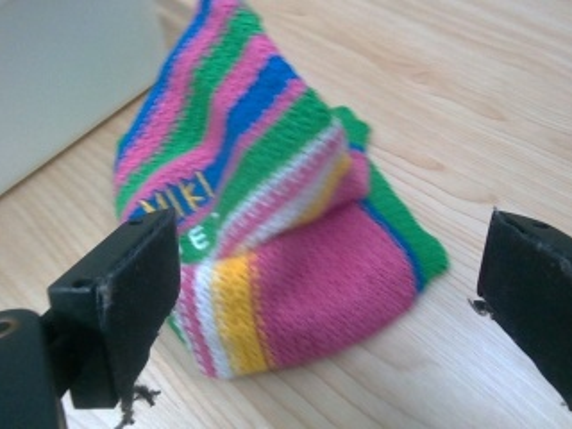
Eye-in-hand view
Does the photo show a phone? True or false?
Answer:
false
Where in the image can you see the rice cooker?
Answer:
The camera can't see the rice cooker from here.
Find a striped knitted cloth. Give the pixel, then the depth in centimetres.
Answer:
(288, 215), 14.2 cm
